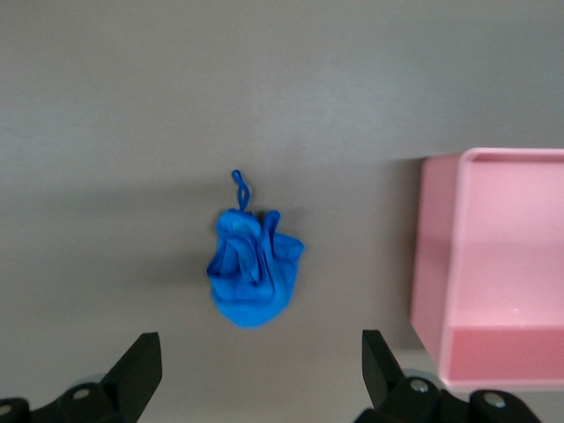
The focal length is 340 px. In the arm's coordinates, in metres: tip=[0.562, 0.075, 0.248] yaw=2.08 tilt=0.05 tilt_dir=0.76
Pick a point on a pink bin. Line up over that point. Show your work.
Pink bin: pixel (488, 299)
Spot straight below the gripper: (269, 237)
Offset right in the image ≈ 0.280 m
Offset up in the image ≈ -0.100 m
Image right, in the arm's axes = (cos(yaw), sin(yaw)) = (cos(2.08), sin(2.08)) = (-0.487, 0.873)
Image up, in the arm's axes = (-sin(yaw), cos(yaw)) = (-0.873, -0.487)
Move = offset right × image right + offset up × image up = 0.280 × (-0.487, 0.873) + (-0.100) × (-0.873, -0.487) = (-0.049, 0.293) m
Target = tip + move = (0.562, 0.075) + (-0.049, 0.293) = (0.513, 0.368) m
Distance to move = √((-0.049)² + 0.293²) = 0.297 m
Lined up before the move (within 0.02 m)? 0.297 ≥ 0.02, so no
